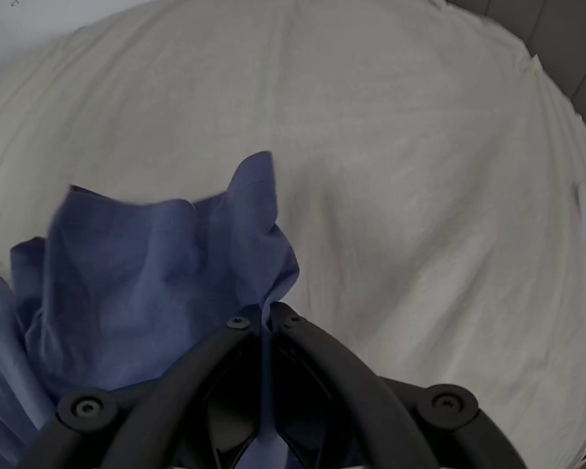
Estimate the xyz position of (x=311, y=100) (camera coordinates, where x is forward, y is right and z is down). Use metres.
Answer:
(0.192, 0.018, -0.113)

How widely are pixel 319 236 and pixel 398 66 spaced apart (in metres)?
0.22

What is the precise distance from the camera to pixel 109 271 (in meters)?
0.14

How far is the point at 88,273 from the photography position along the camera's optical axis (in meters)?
0.14

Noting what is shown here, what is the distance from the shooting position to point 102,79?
0.714 feet

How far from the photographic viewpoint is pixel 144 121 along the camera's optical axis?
0.18m

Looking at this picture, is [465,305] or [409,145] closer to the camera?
[465,305]

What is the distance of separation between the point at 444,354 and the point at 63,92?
0.51 meters

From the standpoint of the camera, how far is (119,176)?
6.34 inches

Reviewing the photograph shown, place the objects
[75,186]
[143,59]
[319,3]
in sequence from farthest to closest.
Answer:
[319,3], [143,59], [75,186]

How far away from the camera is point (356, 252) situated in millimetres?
146

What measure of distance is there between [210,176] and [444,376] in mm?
200

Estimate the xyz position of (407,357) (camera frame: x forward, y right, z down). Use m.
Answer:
(0.125, 0.066, 0.072)

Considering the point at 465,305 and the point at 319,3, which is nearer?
the point at 465,305

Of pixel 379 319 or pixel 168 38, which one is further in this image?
pixel 168 38

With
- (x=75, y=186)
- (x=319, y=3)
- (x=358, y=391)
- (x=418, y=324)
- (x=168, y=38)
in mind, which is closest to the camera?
(x=358, y=391)

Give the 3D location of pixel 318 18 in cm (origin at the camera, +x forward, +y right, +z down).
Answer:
(27.4, 4.7, -31.7)

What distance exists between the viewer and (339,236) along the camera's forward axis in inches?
5.88

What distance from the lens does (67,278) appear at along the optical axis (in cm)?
13.1

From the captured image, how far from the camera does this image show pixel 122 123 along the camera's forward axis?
18.3 cm

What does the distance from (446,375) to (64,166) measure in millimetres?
344

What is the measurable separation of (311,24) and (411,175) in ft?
0.89

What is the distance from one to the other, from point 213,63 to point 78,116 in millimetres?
172
